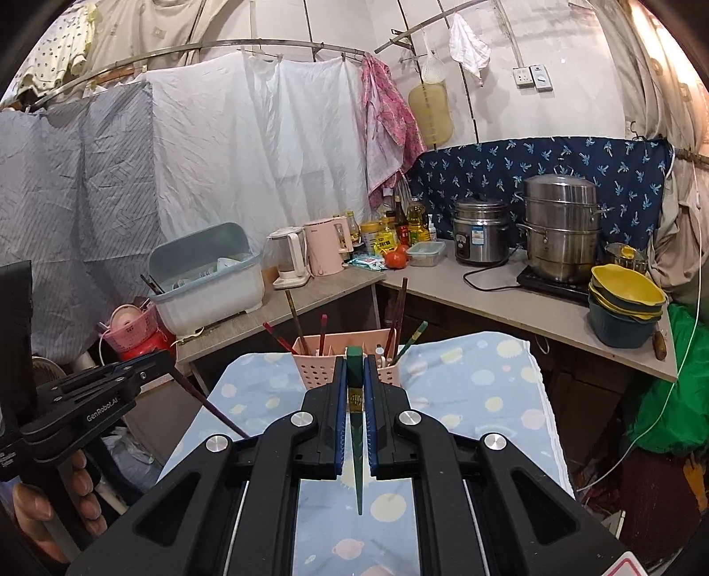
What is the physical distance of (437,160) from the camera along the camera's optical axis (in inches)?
51.30

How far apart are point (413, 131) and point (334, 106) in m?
0.459

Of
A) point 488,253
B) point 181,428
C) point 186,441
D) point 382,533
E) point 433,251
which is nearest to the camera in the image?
point 382,533

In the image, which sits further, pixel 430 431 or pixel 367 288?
pixel 367 288

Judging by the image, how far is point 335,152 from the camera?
1.251 m

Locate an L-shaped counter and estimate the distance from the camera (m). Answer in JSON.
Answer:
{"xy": [509, 301], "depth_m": 0.754}

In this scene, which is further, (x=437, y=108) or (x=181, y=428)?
(x=437, y=108)

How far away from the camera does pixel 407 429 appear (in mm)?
72

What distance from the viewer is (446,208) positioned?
1.428m

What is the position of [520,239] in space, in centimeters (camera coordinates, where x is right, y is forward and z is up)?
(79.6, 115.0, 28.5)

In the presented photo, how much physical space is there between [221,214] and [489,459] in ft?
3.869

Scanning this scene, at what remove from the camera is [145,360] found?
157 millimetres

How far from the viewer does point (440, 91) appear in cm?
116.3

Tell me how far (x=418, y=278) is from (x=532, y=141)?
2.639 feet

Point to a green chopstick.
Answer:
(357, 443)

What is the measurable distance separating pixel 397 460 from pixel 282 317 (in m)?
0.828

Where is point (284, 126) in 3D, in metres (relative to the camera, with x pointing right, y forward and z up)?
(-0.338, 1.076, 0.806)

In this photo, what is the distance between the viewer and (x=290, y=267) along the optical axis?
3.675 feet

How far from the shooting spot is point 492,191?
1135mm
